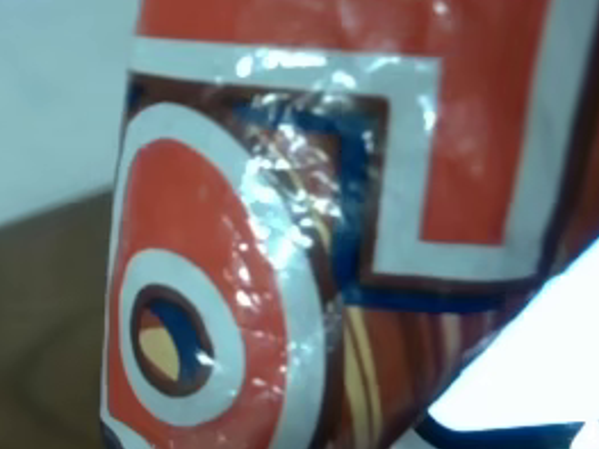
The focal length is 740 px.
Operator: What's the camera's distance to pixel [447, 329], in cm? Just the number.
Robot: 6.6
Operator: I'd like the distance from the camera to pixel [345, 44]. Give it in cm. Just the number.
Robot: 6.2
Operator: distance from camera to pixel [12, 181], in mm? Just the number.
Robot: 390
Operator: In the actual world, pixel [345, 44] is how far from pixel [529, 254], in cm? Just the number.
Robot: 2.4
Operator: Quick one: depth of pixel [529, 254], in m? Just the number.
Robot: 0.067
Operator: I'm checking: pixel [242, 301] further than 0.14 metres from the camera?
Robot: no
